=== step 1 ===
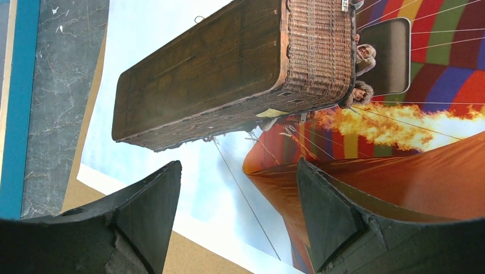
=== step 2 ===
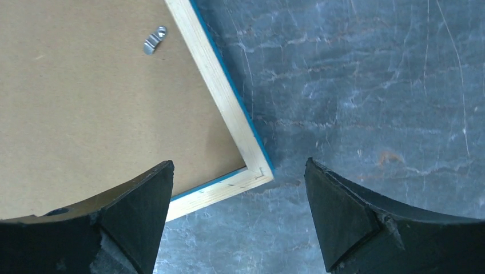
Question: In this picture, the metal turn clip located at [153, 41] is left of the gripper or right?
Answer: Left.

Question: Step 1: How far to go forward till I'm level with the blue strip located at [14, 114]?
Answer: 4 inches.

